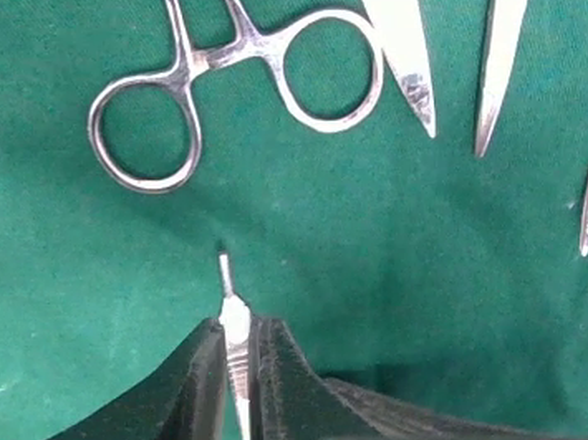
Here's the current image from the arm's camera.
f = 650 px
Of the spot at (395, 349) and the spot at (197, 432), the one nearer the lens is the spot at (197, 432).
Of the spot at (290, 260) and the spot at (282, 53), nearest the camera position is the spot at (282, 53).
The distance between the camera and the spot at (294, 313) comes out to 18.3 cm.
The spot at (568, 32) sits 15.0 cm from the camera.
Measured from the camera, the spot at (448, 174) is 16.6 cm away.
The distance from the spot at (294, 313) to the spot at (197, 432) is 7.6 cm.
